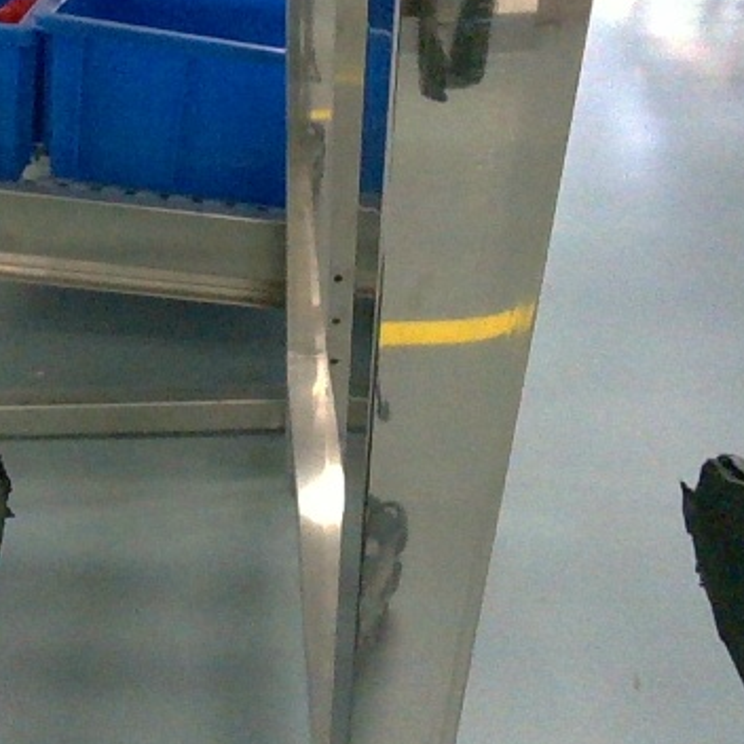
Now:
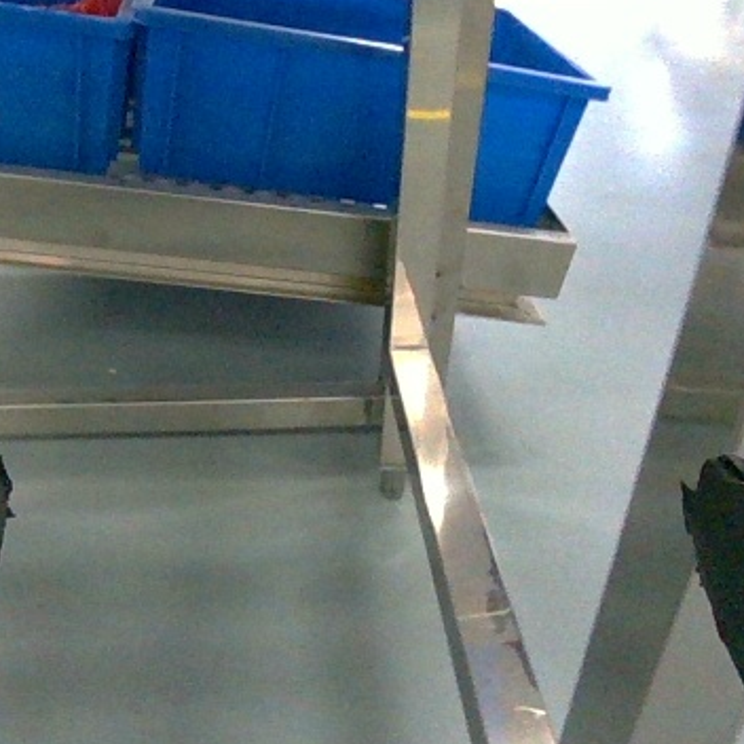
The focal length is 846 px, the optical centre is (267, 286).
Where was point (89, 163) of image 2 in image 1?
[1, 168]
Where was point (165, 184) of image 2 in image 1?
[76, 189]
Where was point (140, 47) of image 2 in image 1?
[46, 53]
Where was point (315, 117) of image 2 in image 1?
[224, 120]
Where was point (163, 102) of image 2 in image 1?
[71, 106]
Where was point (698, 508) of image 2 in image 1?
on the gripper
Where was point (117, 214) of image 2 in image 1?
[24, 218]
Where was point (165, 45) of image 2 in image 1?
[69, 51]
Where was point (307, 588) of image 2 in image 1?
[211, 590]
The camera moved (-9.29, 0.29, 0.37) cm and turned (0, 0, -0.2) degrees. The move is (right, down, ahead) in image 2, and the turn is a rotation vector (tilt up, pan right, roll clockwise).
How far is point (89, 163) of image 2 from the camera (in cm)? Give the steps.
In image 1: (1, 168)
Lens distortion: small
Without the rotation = (1, 168) rotated by (0, 0, 0.2) degrees = (1, 167)
Shift in x = 1 − 89 = -88 px
Pixels from centre = 1 − 267 = -266 px
Depth = (focal length × move right − pixels from centre × move ahead) ÷ shift = (846 × (-9.29) − (-266) × 0.37) ÷ (-88) = (-7859.34 − (-98.42)) ÷ (-88) = -7760.92 ÷ (-88) = 88.2 cm
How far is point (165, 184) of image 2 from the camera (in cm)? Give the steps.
In image 1: (76, 189)
Lens distortion: small
Without the rotation = (76, 189) rotated by (0, 0, 0.2) degrees = (76, 188)
Shift in x = 76 − 165 = -89 px
Pixels from centre = 76 − 267 = -191 px
Depth = (focal length × move right − pixels from centre × move ahead) ÷ shift = (846 × (-9.29) − (-191) × 0.37) ÷ (-89) = (-7859.34 − (-70.67)) ÷ (-89) = -7788.67 ÷ (-89) = 87.5 cm
